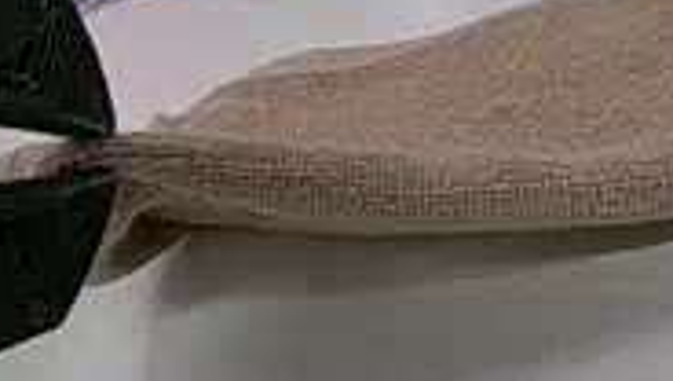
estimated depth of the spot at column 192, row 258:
27.2 centimeters
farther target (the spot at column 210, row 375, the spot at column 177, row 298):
The spot at column 177, row 298
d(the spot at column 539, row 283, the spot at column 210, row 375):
9.2 centimeters
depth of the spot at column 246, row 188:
21.0 centimeters
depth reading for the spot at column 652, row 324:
18.0 centimeters
